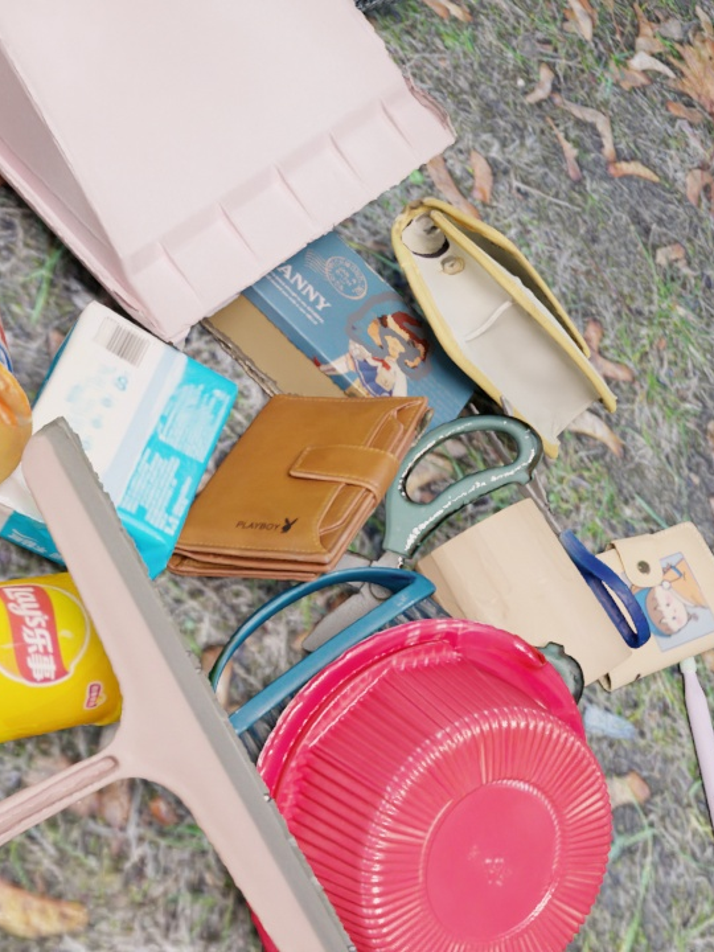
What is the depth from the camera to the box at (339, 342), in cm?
71.1
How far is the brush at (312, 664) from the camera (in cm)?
59.4
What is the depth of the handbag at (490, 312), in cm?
75.9
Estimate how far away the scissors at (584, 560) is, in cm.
71.3
